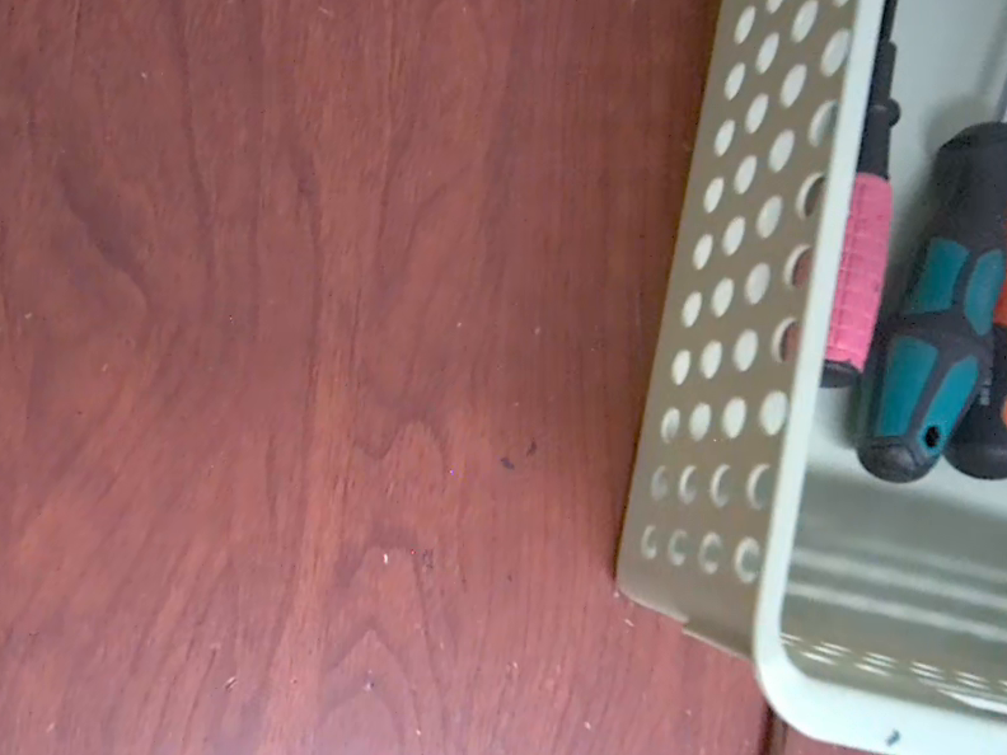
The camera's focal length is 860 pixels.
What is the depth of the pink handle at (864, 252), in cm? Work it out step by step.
True size ≈ 5.2 cm
Edge pixels: (847, 368), (876, 177)
Size in the image = √((876 − 847)² + (368 − 177)²) = 193 px
Depth = focal length × true size / size in the image = 860 × 5.2 / 193 = 23.2 cm
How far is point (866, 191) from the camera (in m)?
0.240
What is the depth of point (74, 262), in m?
0.225
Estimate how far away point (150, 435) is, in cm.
22.7
